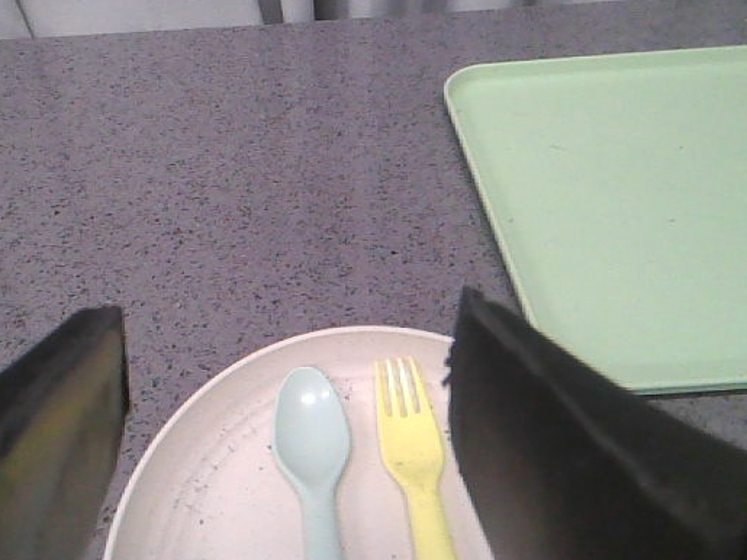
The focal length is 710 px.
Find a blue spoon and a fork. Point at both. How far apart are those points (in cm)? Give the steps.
Blue spoon: at (312, 441), depth ≈ 30.4 cm
Fork: at (415, 456), depth ≈ 29.8 cm
Difference across the image ≈ 4.3 cm
Depth difference = 30.4 − 29.8 = 0.6 cm
Total distance = √(difference across the image² + depth difference²) = √(4.3² + 0.6²) = 4.3 cm
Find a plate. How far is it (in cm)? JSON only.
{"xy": [240, 449], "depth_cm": 31.1}
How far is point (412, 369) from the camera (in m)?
0.32
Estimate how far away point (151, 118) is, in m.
0.51
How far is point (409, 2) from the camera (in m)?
0.63
